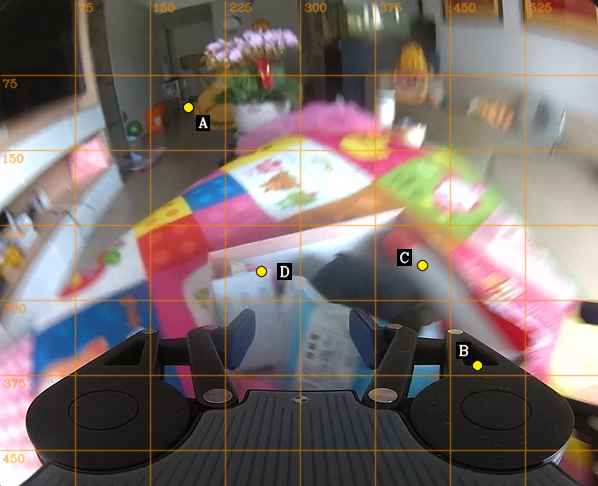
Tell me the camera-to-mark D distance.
about 21.9 centimeters
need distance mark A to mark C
about 528.5 centimeters
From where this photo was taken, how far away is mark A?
about 433.8 centimeters
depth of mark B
about 7.4 centimeters
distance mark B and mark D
about 17.2 centimeters
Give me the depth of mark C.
about 22.8 centimeters
